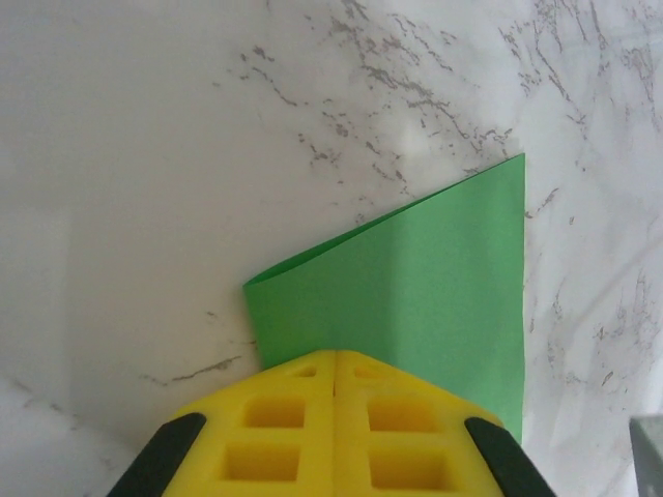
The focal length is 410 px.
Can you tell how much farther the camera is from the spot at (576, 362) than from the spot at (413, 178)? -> 3.7 inches
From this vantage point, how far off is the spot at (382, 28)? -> 3.2 inches
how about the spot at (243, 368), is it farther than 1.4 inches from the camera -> Yes
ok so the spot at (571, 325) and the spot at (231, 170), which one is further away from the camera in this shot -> The spot at (571, 325)
